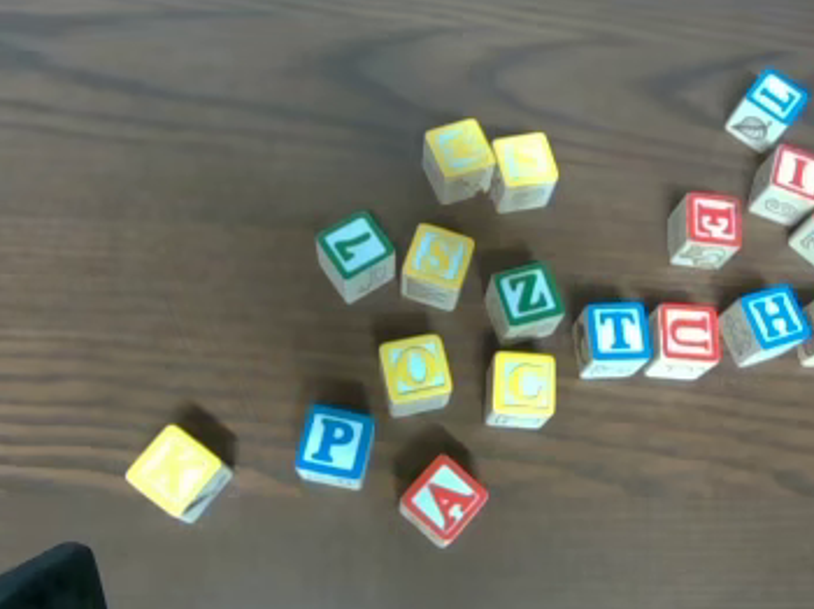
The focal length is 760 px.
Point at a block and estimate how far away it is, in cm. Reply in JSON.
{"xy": [180, 475], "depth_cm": 32.8}
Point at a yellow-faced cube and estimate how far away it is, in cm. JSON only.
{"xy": [522, 370], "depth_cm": 36.2}
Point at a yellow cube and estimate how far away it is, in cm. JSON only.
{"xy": [412, 356], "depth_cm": 35.9}
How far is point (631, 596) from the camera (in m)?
0.36
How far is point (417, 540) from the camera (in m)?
0.36
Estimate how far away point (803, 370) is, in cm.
41.2
